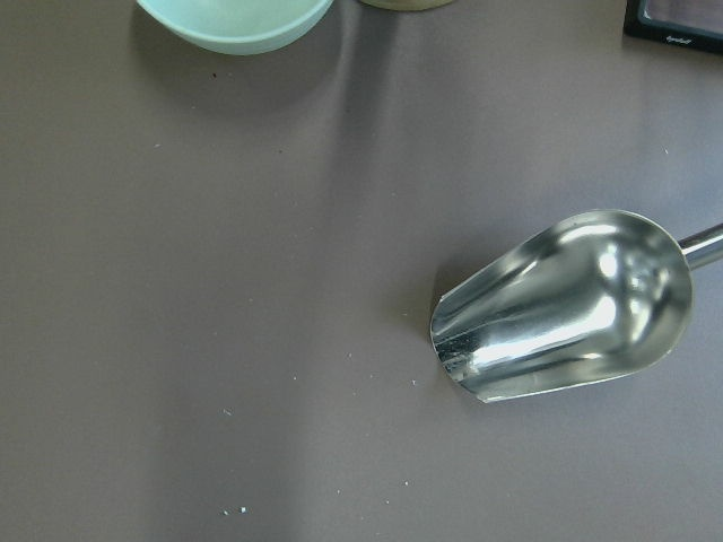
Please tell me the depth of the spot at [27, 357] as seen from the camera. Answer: 323 millimeters
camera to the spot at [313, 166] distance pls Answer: 336 millimeters
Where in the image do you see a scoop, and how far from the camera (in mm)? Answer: [565, 306], 310 millimeters
